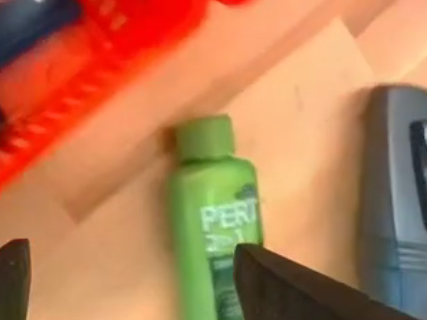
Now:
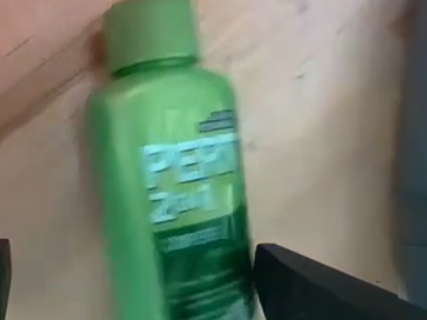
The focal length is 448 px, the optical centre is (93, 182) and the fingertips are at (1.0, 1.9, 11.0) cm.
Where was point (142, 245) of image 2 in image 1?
[199, 265]
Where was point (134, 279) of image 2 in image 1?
[192, 284]
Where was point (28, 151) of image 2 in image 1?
[126, 204]
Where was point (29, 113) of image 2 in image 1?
[126, 181]
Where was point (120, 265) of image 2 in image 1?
[184, 276]
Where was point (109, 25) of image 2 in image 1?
[179, 133]
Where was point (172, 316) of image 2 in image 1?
[218, 307]
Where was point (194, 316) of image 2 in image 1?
[231, 307]
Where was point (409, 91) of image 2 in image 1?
[367, 166]
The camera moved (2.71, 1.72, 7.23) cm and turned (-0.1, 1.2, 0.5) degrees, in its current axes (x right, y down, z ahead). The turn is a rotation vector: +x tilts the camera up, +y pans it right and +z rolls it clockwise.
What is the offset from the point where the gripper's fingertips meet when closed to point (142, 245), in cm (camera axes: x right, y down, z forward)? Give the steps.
Match in image 1: (199, 265)
Lens distortion: small
Corrected for the turn = (199, 265) rotated by (0.1, -1.2, -0.5) degrees = (190, 263)
Shift in x = 190 - 142 = 48 px
Pixels from centre = 190 - 93 = 97 px
Depth = (focal length * move right - pixels from centre * move ahead) / shift = (448 * 2.71 - 97 * 7.23) / 48 = (1214.08 - 701.31) / 48 = 512.77 / 48 = 10.7 cm
Right of the camera = (x - centre x) * depth / focal length = (142 - 93) * 10.7 / 448 = 1.2 cm
Down from the camera = (y - centre y) * depth / focal length = (245 - 182) * 10.7 / 448 = 1.5 cm
From the fingertips = (right, down, depth) - fingertips = (1.2, 1.5, 10.7) - (1.0, 1.9, 11.0) = (0.2, -0.4, -0.3) cm
Would the fingertips close on that exact spot? yes
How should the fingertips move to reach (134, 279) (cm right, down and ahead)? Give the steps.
Match in image 1: (192, 284)
Lens distortion: small
Corrected for the turn = (192, 284) rotated by (0.1, -1.2, -0.5) degrees = (183, 282)
Shift in x = 183 - 134 = 49 px
Pixels from centre = 183 - 93 = 90 px
Depth = (focal length * move right - pixels from centre * move ahead) / shift = (448 * 2.71 - 90 * 7.23) / 49 = (1214.08 - 650.7) / 49 = 563.38 / 49 = 11.5 cm
Right of the camera = (x - centre x) * depth / focal length = (134 - 93) * 11.5 / 448 = 1.1 cm
Down from the camera = (y - centre y) * depth / focal length = (279 - 182) * 11.5 / 448 = 2.5 cm
From the fingertips = (right, down, depth) - fingertips = (1.1, 2.5, 11.5) - (1.0, 1.9, 11.0) = (0.1, 0.6, 0.5) cm
Would the fingertips close on that exact spot? yes
